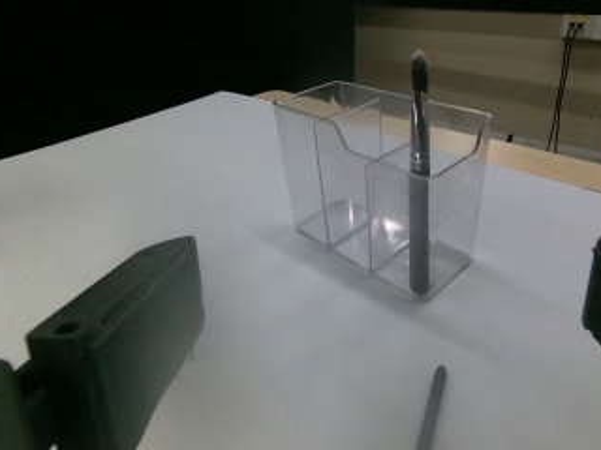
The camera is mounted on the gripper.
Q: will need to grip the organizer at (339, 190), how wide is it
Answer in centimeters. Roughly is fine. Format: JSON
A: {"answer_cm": 13}
